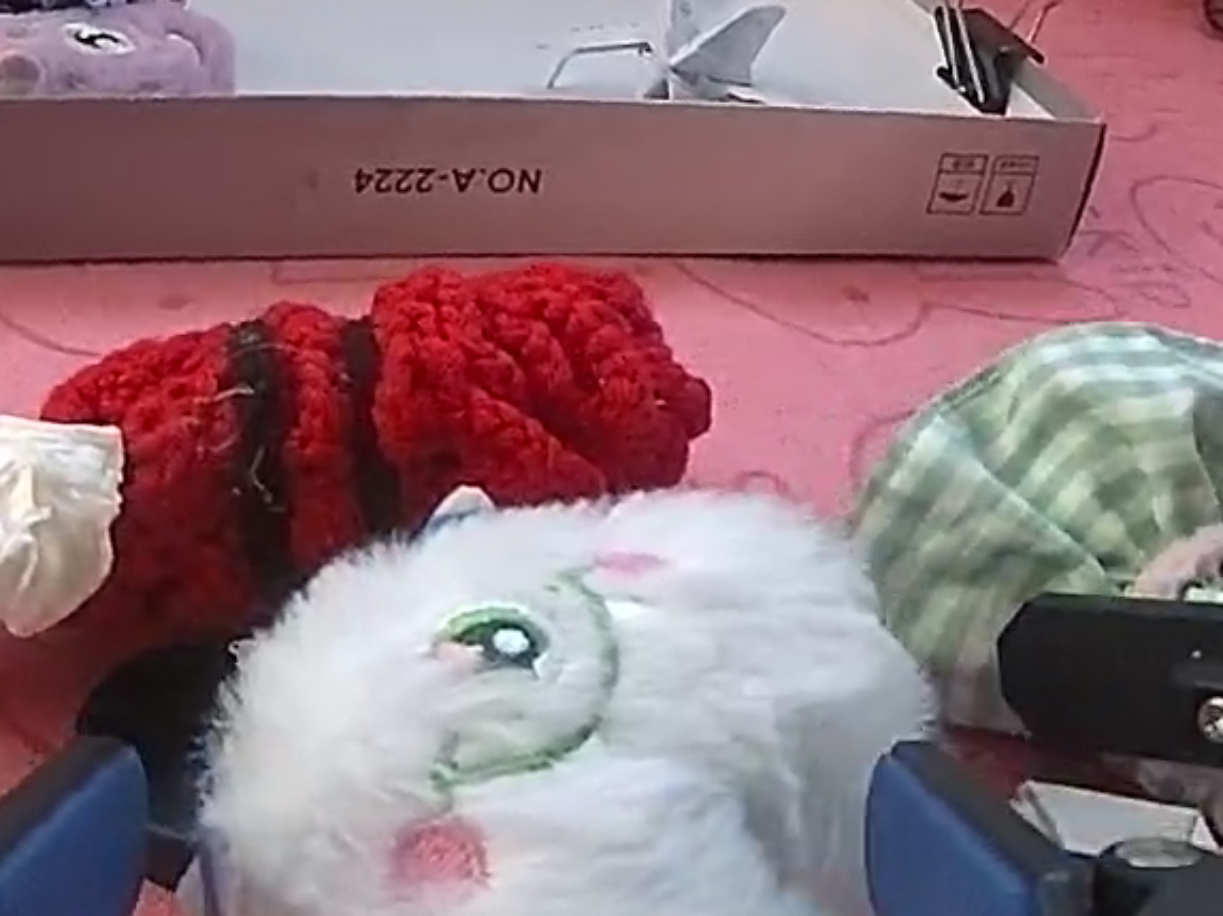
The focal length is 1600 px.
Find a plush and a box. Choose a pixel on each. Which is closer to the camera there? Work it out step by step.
Plush: at (557, 831), depth: about 12.4 cm
Box: at (397, 171), depth: about 30.7 cm
Comparison: 12.4 < 30.7
Closer: plush
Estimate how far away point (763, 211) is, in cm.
33.0
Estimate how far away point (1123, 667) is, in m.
0.175
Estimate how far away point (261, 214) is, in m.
0.306
